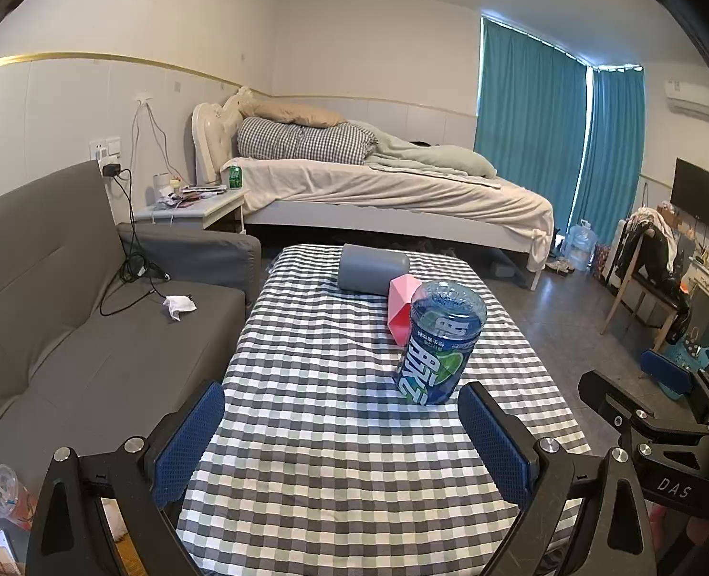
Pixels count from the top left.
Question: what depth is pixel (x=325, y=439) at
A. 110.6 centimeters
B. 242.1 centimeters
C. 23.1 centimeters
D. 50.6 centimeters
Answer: C. 23.1 centimeters

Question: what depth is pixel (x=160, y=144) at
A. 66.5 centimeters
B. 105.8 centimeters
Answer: B. 105.8 centimeters

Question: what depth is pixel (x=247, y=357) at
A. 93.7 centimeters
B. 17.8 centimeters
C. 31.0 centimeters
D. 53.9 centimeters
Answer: C. 31.0 centimeters

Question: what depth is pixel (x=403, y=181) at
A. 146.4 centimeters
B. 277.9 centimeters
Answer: A. 146.4 centimeters

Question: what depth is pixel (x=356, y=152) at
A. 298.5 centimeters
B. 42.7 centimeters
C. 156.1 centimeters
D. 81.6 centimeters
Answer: C. 156.1 centimeters

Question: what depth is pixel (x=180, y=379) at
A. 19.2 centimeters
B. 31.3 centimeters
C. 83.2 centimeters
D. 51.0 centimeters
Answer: D. 51.0 centimeters

